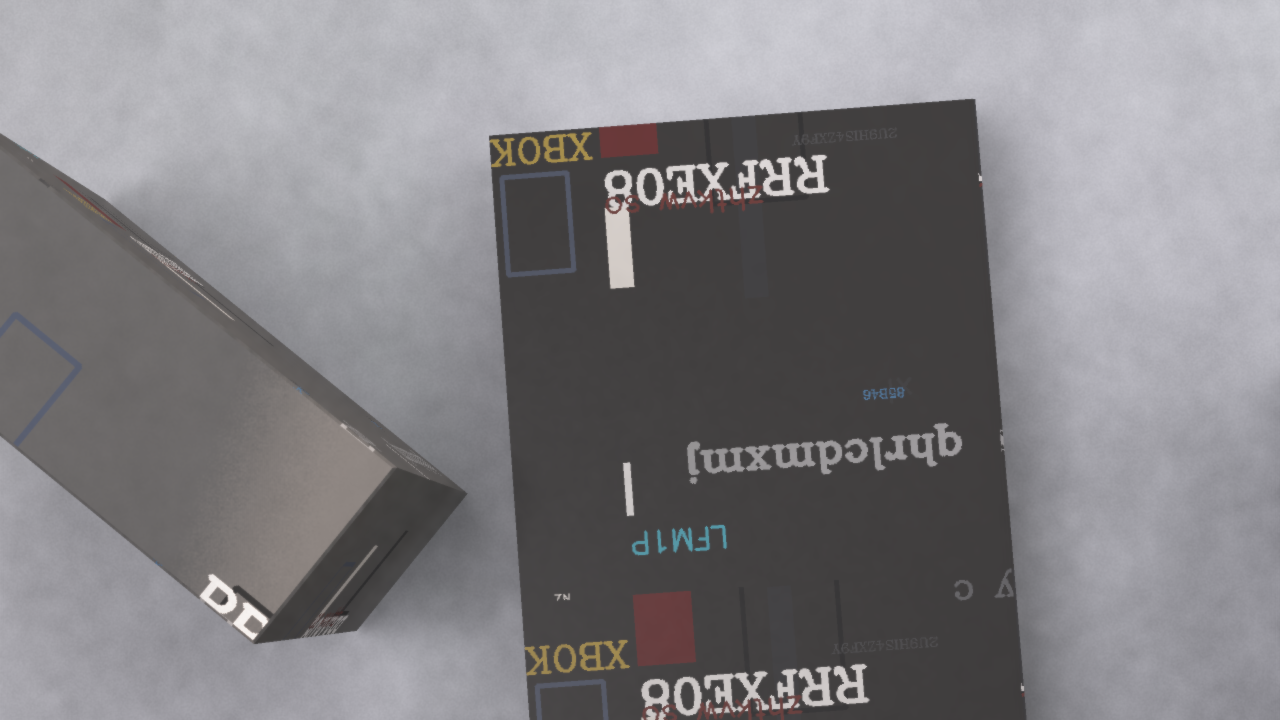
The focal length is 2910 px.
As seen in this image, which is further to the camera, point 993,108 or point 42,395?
point 993,108

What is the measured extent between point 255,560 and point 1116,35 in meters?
0.375

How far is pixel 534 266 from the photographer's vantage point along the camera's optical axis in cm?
93.2

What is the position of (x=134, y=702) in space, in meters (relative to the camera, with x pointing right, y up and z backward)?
(-0.167, -0.113, -0.957)

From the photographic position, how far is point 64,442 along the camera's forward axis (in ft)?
2.452

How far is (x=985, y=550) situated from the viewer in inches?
36.26

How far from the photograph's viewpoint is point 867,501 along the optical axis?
923 mm

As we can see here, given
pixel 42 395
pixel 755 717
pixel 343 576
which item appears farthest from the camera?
pixel 755 717

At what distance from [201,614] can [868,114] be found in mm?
273

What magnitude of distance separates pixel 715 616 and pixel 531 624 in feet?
0.192

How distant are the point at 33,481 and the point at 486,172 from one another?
7.16 inches

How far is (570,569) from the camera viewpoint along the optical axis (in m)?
0.924

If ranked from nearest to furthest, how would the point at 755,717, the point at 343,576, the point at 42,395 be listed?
1. the point at 42,395
2. the point at 343,576
3. the point at 755,717

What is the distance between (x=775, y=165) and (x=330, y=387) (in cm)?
15.9

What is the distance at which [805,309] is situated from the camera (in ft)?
3.046

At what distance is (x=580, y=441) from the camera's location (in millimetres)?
927

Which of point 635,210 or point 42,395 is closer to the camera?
point 42,395

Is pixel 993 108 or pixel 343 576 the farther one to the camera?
pixel 993 108

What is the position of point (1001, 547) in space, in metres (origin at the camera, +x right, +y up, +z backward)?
(0.115, -0.059, -0.921)

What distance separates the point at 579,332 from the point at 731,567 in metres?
0.089

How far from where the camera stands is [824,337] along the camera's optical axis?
0.928 meters

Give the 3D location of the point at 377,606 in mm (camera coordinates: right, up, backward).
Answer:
(-86, -81, -958)

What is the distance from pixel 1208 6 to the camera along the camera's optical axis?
3.170ft
